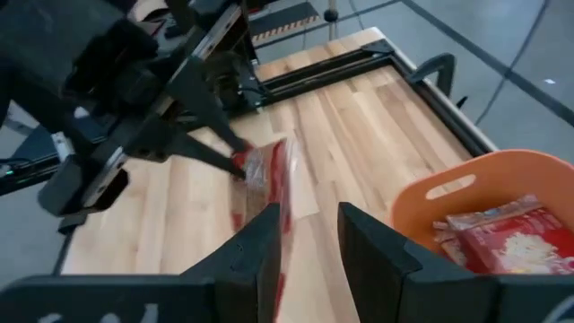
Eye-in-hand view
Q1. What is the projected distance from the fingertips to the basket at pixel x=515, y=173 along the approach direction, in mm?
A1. 198 millimeters

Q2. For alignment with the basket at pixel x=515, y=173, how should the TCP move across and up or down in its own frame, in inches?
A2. Right: 9.6 inches and down: 2.6 inches

